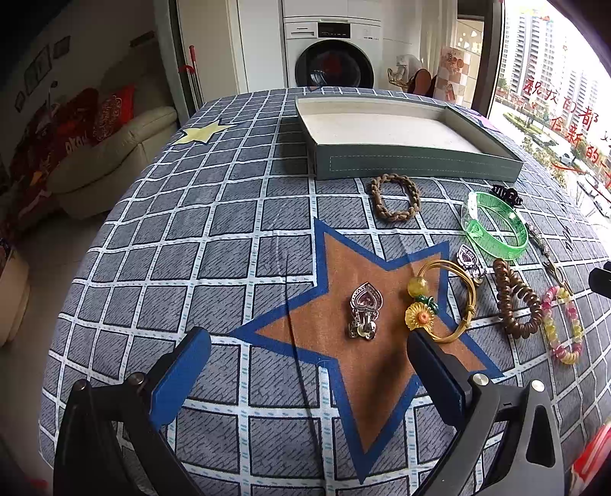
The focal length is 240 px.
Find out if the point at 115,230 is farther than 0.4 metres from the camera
No
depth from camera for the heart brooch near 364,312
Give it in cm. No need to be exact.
12
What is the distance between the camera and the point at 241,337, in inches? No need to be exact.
5
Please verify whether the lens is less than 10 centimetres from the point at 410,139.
No
